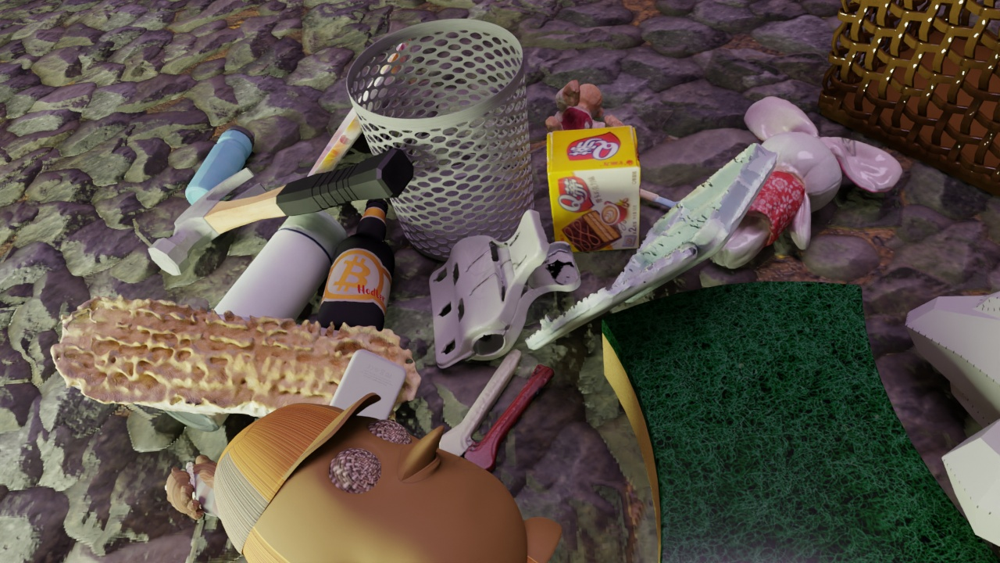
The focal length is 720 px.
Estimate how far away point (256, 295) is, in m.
0.634
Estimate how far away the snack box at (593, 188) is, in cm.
68.2
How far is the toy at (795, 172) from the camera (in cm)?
66.9
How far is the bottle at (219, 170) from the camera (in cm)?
85.6
